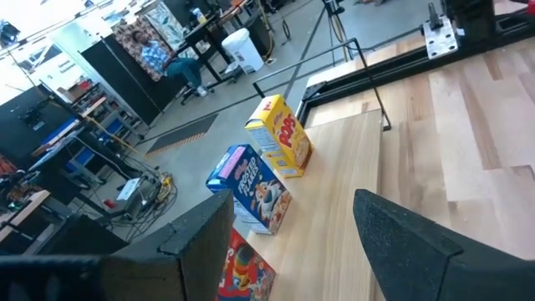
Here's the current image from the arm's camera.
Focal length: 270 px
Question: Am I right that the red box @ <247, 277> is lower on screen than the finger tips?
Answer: Yes.

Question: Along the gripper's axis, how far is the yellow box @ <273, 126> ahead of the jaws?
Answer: About 30.2cm.

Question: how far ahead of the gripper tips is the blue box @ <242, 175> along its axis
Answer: About 23.2cm.

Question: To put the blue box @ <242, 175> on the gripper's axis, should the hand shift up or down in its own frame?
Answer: Down.

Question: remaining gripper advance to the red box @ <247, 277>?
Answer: About 13.9cm.

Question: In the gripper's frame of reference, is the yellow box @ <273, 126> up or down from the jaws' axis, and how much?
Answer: Down 4.7cm.

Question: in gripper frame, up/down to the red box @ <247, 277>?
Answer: Down 17.7cm.

